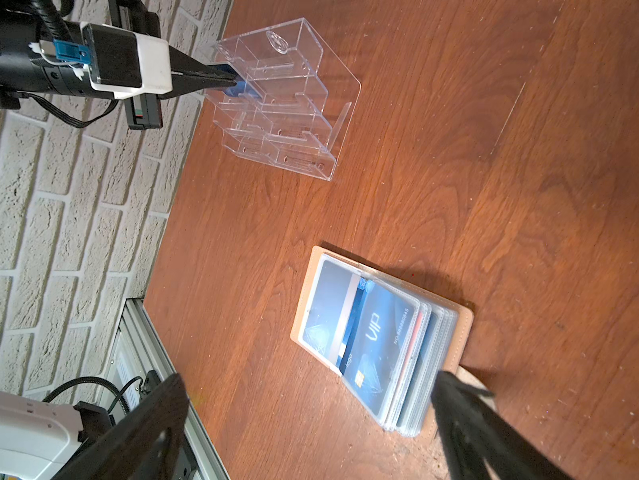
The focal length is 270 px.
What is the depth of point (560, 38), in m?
0.187
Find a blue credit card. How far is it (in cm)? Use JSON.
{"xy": [387, 314], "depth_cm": 21.7}
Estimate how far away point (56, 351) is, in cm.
57.8
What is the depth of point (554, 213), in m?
0.179
